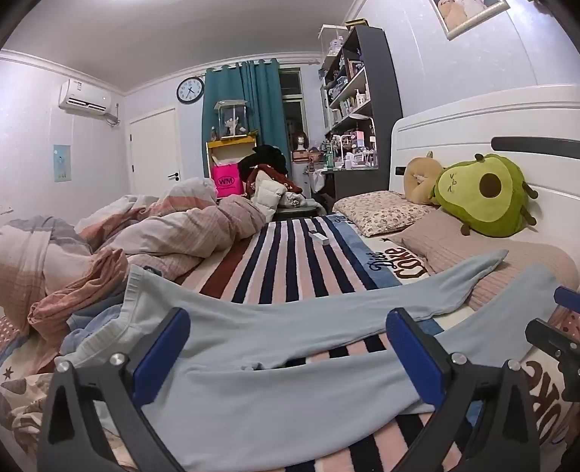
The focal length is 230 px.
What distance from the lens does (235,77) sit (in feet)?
8.285

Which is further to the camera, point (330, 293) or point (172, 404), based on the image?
point (330, 293)

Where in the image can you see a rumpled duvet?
(147, 233)

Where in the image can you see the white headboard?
[479, 127]

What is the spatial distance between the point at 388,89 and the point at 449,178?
3.680 ft

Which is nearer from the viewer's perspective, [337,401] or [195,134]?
[337,401]

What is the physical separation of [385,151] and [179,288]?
1556 mm

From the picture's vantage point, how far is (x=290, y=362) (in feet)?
1.115

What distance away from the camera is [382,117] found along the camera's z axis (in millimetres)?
1404

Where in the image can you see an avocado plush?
(483, 195)

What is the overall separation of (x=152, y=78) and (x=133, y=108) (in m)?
0.532

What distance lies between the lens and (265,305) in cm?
49.8

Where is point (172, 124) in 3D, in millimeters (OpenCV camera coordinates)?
(-1647, -1584, 2690)

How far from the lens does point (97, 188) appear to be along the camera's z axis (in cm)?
210.0

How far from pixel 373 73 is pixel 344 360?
1788 millimetres

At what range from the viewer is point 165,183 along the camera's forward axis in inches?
114.78

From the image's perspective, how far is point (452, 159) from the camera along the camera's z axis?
0.847 m

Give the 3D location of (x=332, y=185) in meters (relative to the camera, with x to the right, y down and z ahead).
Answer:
(0.326, -0.389, 1.740)

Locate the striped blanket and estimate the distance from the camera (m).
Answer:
(290, 259), 0.806 m

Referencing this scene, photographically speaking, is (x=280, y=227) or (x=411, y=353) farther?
(x=280, y=227)

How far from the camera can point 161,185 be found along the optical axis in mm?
2914
